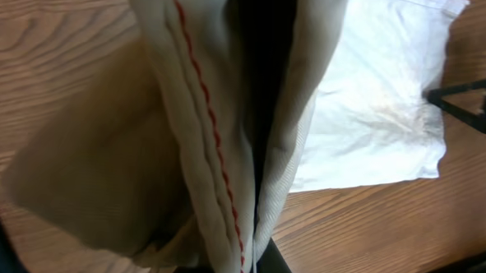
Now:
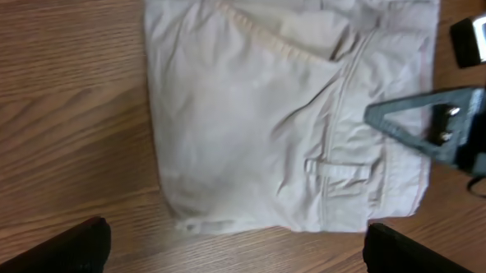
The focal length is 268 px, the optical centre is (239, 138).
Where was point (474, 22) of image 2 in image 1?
out of view
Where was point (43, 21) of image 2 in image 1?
out of view
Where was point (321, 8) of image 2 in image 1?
out of view
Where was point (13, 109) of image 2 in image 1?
[112, 13]
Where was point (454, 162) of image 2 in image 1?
moved
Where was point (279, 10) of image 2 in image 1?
out of view
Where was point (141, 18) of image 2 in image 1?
out of view
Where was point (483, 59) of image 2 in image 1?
out of view
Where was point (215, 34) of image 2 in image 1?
out of view
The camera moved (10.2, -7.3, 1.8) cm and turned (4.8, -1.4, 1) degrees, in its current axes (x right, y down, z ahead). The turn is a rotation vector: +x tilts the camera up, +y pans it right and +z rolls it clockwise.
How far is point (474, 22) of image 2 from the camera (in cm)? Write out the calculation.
Match in image 1: out of view, so can't triangulate
Depth by eye ≈ 21.3 cm
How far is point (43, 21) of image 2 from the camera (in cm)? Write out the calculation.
Match in image 1: out of view, so can't triangulate
Depth by eye ≈ 26.0 cm
